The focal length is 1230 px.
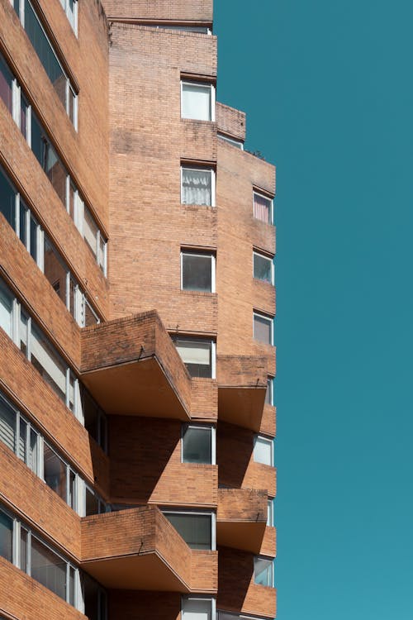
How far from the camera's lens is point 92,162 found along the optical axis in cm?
2959

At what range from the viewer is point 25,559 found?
2184cm

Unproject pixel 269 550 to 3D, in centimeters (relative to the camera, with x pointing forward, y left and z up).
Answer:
(3675, -189, -718)

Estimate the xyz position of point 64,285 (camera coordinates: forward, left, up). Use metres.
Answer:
(26.34, 3.04, 0.52)

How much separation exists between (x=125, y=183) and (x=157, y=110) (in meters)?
2.50

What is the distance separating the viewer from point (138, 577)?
26.8 meters

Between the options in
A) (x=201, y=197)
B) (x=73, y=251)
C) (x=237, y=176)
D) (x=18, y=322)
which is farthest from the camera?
(x=237, y=176)

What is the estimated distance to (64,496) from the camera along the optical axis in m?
24.7

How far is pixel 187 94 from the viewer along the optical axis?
33375mm

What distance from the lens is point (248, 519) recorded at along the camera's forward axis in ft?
110

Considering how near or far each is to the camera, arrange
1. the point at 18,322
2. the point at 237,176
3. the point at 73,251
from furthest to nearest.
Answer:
1. the point at 237,176
2. the point at 73,251
3. the point at 18,322

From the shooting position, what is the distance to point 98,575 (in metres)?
26.4

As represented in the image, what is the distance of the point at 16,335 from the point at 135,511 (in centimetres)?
508

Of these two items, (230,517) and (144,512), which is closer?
(144,512)

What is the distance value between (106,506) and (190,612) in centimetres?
314

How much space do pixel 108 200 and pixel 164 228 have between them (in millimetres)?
1629

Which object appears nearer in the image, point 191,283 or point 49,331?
point 49,331

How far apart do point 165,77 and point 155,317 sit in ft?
30.4

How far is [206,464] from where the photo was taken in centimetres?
2952

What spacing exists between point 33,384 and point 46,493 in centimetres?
209

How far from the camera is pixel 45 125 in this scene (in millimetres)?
25641

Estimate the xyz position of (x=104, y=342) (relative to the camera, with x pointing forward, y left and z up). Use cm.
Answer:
(2653, 220, -70)

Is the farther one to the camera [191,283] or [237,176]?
[237,176]
